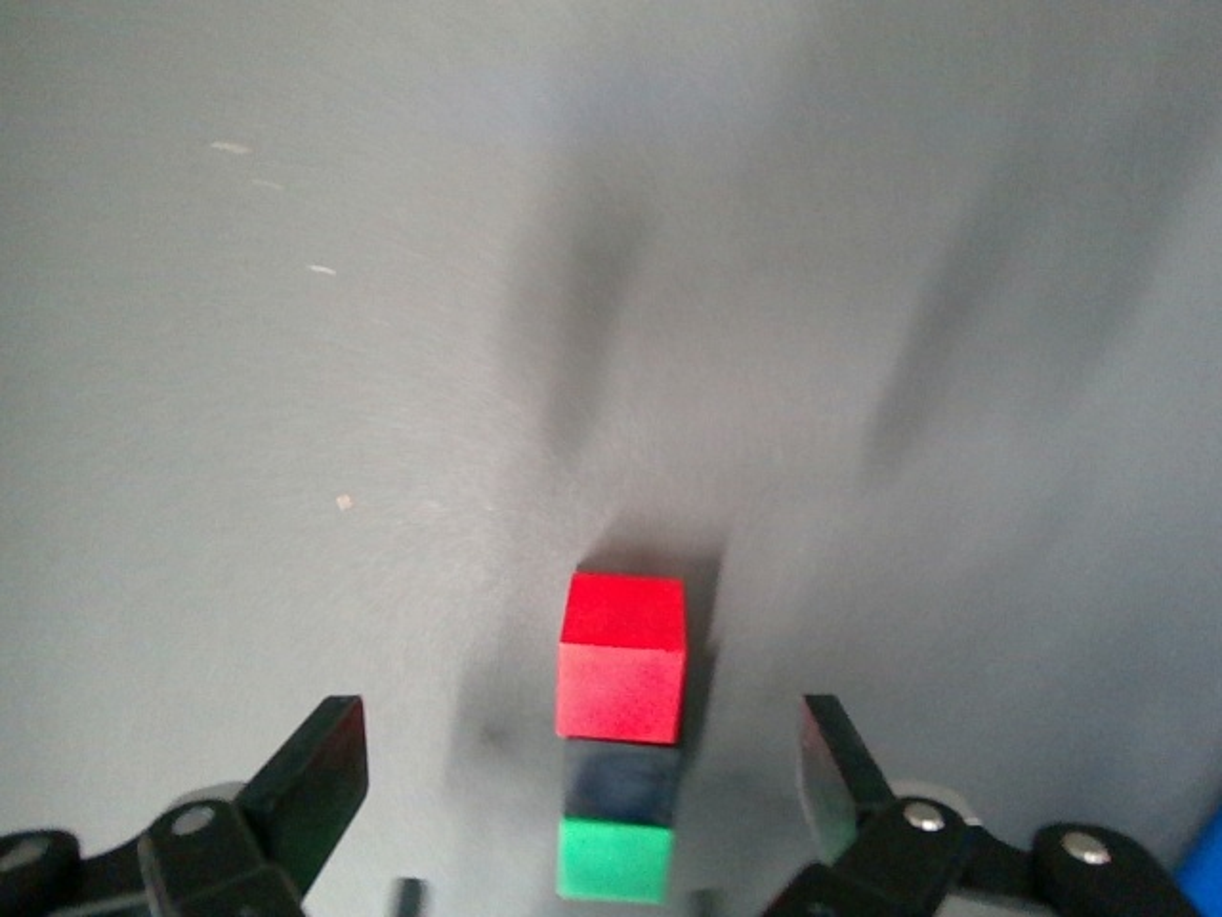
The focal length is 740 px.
### Give your best guess for how wide the red cube located at (x=625, y=631) is.
About 3.2 cm.

### What's the end-to-end length of the red cube located at (x=625, y=631)?
About 4.6 cm.

### Compute the depth of the red cube located at (x=625, y=631) in camera coordinates.
About 19.6 cm.

